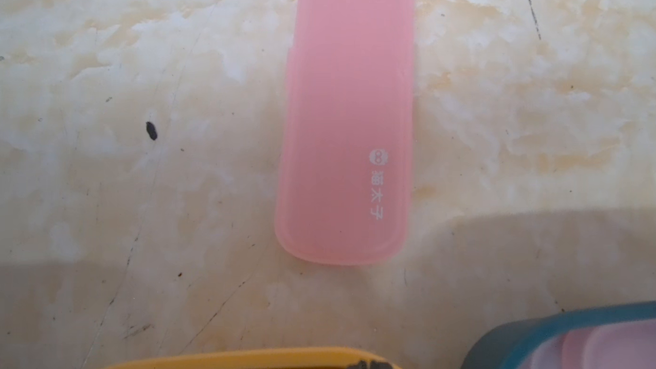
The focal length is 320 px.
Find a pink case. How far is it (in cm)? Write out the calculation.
Pixel: (347, 143)
Edge pixels: (286, 87), (412, 97)
Apparent span = sqrt((412 - 286)^2 + (97 - 87)^2) = 126 px
Physical span: about 7.7 cm
Distance from the camera = focal length * physical span / apparent span = 320 * 7.7 / 126 = 19.6 cm
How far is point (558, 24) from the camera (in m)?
0.225
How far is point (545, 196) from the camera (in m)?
0.198
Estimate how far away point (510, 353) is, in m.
0.120
